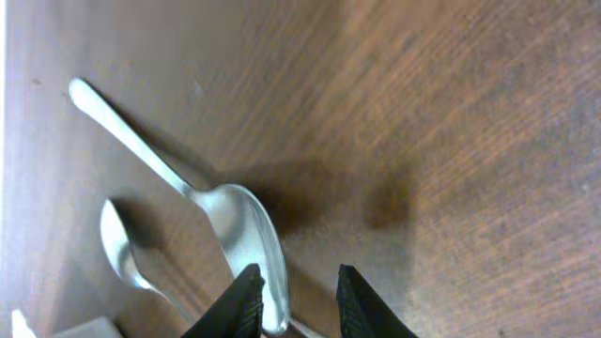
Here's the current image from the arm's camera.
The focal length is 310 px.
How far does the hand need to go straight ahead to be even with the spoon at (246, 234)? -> about 3.6 centimeters
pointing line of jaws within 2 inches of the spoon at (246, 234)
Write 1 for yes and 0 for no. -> 1
